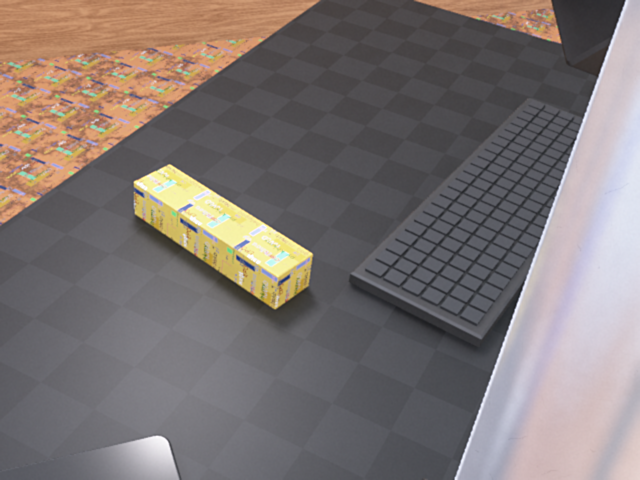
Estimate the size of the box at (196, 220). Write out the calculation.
Real span ~ 18.7 cm
Edges: (135, 182), (303, 287)
Span in the image = sqrt((303 - 135)**2 + (287 - 182)**2) = 198 px
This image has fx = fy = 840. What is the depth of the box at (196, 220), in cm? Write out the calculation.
Depth = focal length * real span / span in the image = 840 * 18.7 / 198 = 79.3 cm
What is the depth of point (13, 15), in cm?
281.6
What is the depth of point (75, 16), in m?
2.908
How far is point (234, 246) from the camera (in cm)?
72.2
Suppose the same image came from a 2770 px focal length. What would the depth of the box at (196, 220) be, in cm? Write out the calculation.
Depth = focal length * real span / span in the image = 2770 * 18.7 / 198 = 261.6 cm
